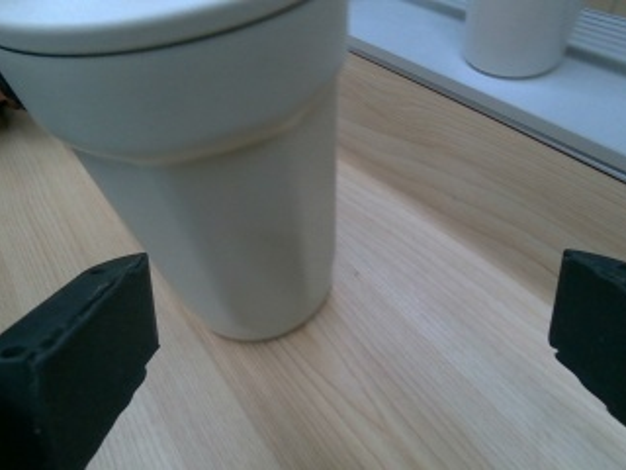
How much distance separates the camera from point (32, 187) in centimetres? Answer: The depth is 26.7 cm.
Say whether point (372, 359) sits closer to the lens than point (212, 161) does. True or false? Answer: False
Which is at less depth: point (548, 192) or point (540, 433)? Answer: point (540, 433)
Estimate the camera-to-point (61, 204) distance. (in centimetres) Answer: Around 25.4 cm.
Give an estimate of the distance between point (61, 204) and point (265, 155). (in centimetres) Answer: I get 19.8 cm.
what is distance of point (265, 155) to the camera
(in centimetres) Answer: 11.2 cm.
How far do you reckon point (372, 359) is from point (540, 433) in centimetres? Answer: About 6.6 cm apart.
